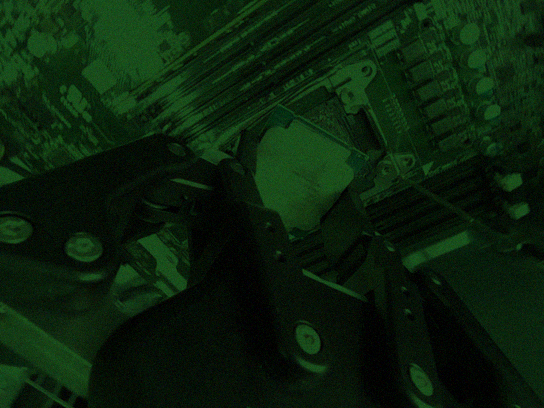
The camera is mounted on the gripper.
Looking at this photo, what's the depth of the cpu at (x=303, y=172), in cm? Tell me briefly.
Roughly 14.3 cm from the viewpoint.

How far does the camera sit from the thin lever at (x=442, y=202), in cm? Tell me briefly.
Its depth is about 19.8 cm.

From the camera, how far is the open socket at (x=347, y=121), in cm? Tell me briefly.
I'd say 17.3 cm.

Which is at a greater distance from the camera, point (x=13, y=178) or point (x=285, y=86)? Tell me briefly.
It would be point (x=13, y=178).

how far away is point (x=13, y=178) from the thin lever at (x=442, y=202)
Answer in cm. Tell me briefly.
Best guess: 26.6 cm.

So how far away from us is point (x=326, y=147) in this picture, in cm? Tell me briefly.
About 13.9 cm.

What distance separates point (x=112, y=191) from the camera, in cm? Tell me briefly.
It's roughly 7.6 cm from the lens.

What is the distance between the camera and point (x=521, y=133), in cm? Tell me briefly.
Roughly 17.7 cm.

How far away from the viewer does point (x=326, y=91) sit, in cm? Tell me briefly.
It's roughly 16.8 cm from the lens.

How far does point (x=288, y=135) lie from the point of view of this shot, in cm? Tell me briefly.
About 13.6 cm.

